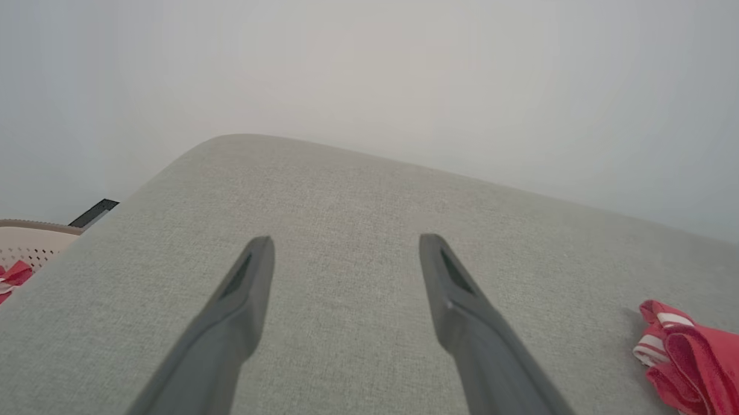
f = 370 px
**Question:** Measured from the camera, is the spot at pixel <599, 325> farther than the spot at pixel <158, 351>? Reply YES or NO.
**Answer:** YES.

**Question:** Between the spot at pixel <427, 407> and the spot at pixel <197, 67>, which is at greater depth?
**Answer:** The spot at pixel <197, 67>.

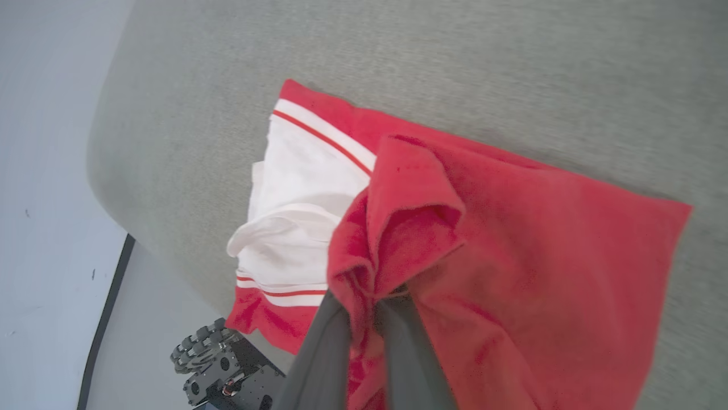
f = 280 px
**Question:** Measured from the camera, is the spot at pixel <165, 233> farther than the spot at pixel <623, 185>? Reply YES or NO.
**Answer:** YES.

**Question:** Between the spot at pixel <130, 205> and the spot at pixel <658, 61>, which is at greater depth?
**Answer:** The spot at pixel <130, 205>.

